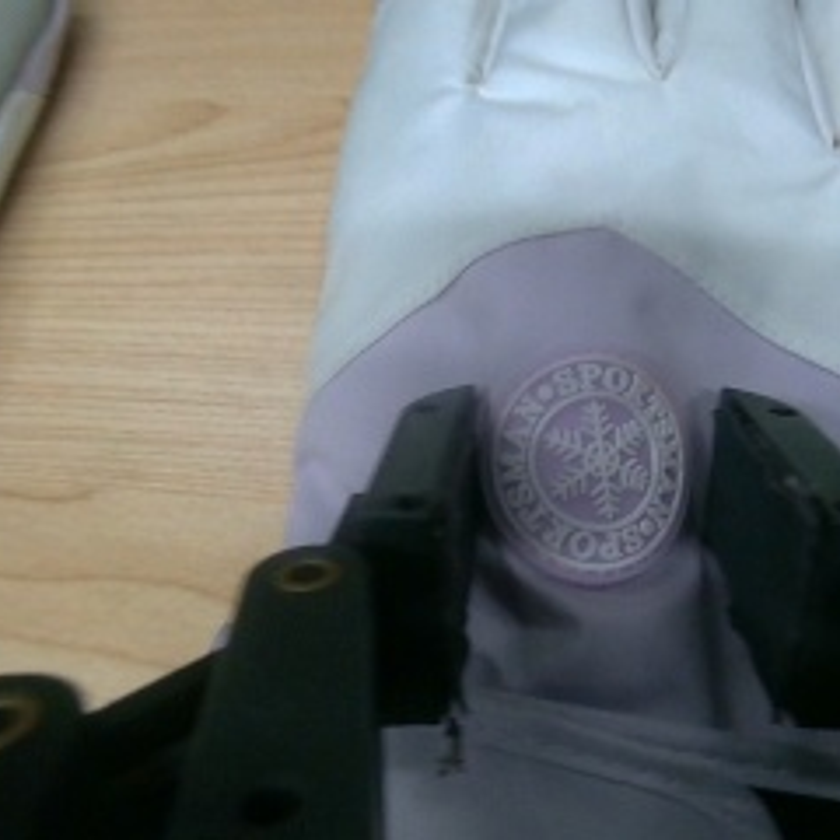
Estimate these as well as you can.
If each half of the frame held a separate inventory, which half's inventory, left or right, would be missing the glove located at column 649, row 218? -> left
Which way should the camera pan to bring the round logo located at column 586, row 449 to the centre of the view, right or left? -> right
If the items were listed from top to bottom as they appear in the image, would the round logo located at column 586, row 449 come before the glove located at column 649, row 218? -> no
